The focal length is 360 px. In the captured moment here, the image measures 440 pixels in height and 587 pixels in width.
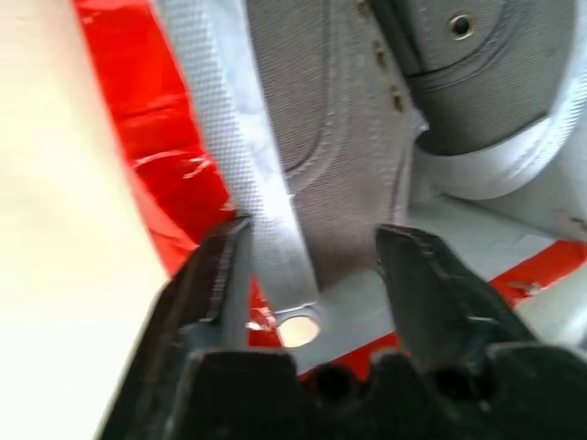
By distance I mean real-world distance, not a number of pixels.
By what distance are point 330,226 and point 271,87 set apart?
4.4 cm

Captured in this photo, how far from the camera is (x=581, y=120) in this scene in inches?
4.95

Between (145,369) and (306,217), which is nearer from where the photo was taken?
(145,369)

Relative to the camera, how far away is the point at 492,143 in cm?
13.3

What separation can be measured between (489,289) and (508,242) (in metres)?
0.10

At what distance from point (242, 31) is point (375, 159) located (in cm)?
5.1

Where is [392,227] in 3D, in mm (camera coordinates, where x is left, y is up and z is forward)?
(-31, -3, 108)

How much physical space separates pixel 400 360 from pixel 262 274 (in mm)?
61

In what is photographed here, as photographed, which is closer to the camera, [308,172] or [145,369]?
[145,369]

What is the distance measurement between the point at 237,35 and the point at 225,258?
0.05 m

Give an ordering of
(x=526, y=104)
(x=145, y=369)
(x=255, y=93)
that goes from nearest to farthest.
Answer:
(x=145, y=369) < (x=255, y=93) < (x=526, y=104)

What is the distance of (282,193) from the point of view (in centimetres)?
10.1

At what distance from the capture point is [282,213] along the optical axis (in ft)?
0.34

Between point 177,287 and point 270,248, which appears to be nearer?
point 177,287

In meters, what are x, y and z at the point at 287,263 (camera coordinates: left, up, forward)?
(0.000, -0.014, 0.112)

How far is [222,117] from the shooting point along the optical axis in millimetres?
89

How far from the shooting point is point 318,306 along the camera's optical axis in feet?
0.41

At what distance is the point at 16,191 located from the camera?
115 millimetres

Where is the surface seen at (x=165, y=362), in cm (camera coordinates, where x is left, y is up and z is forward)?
(2.2, -2.5, 6.3)

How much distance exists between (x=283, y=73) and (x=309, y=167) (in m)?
0.03

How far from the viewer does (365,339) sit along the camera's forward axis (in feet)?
0.38

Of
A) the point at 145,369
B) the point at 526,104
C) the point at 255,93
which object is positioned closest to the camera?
the point at 145,369

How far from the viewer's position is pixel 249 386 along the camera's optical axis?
53 mm
